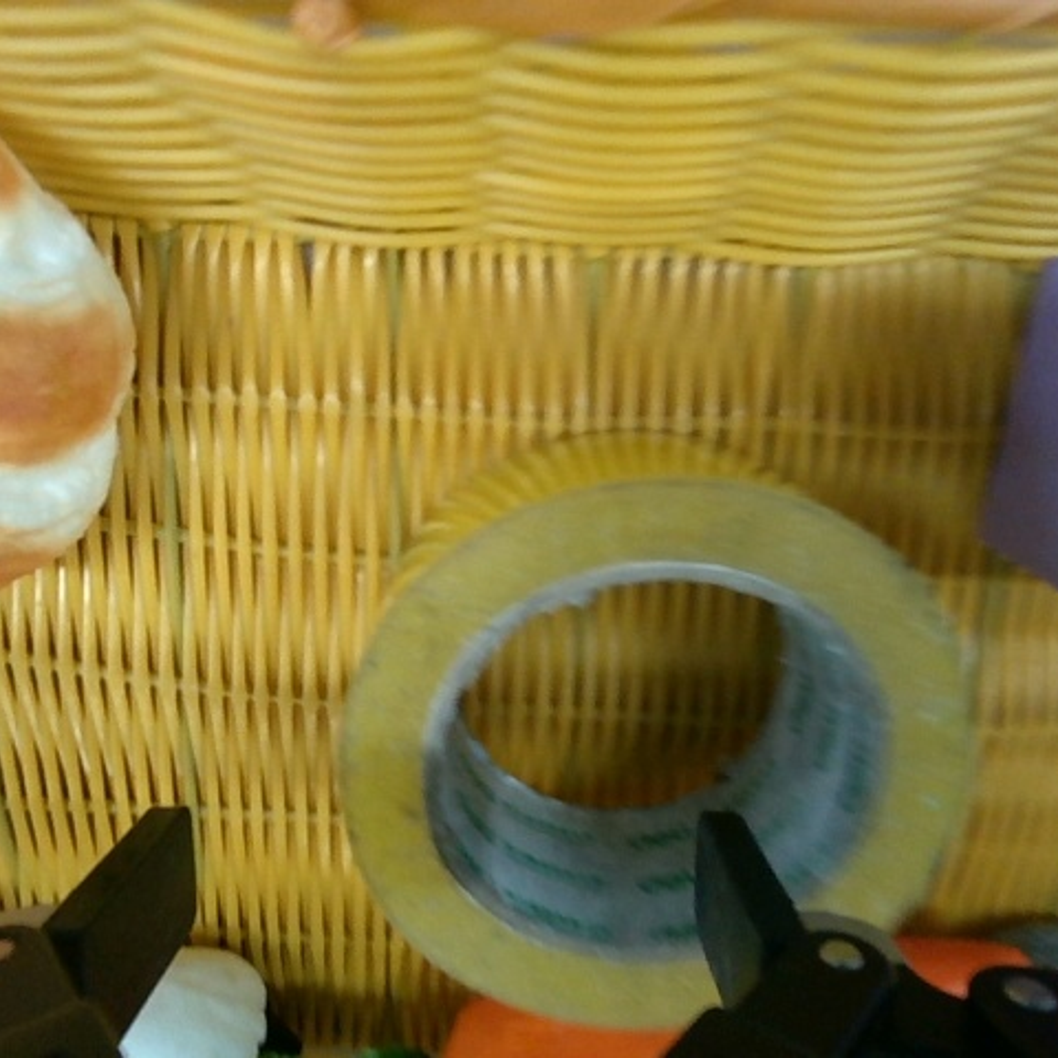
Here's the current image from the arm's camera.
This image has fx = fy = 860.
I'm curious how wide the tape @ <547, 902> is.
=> 11.1 centimeters
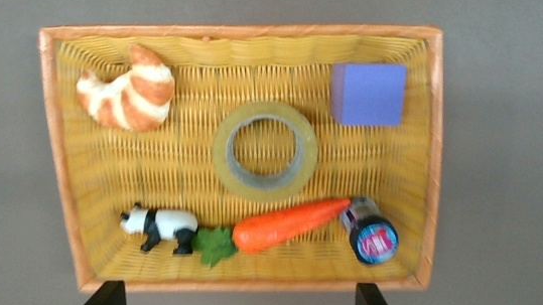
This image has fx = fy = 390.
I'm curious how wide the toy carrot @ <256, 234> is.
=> 3.3 centimeters
